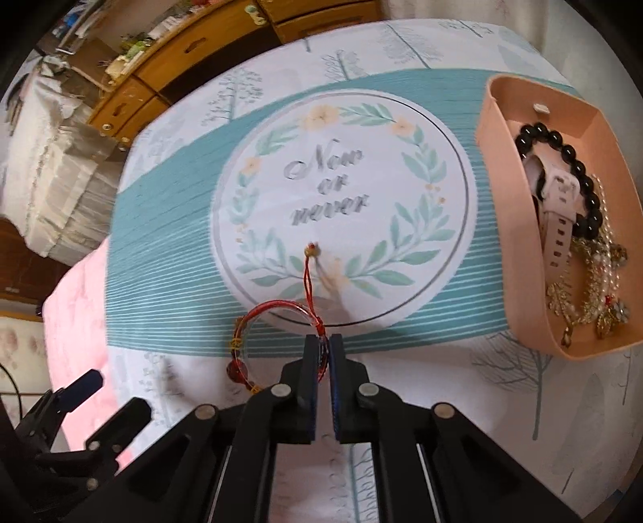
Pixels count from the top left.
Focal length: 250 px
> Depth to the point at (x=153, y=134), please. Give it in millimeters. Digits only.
273
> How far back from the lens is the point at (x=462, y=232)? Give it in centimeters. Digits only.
13.2
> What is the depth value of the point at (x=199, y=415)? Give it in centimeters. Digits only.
5.9
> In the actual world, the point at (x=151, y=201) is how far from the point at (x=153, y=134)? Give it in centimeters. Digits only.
15.6
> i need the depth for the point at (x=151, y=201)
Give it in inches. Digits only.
9.2
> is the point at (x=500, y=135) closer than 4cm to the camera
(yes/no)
No.
